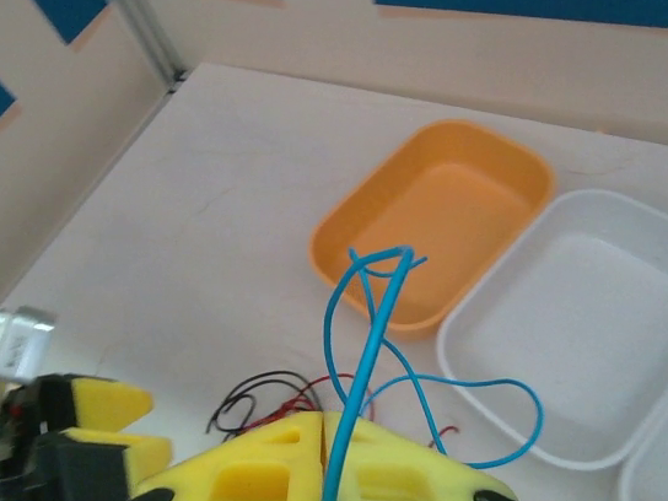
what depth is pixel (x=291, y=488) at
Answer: Pixel (x=291, y=488) sits about 6.5 centimeters away.
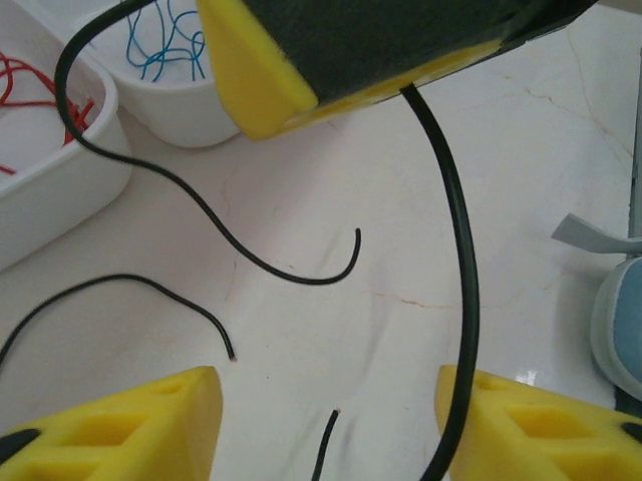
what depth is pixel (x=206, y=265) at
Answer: Pixel (x=206, y=265) sits about 24.4 centimeters away.
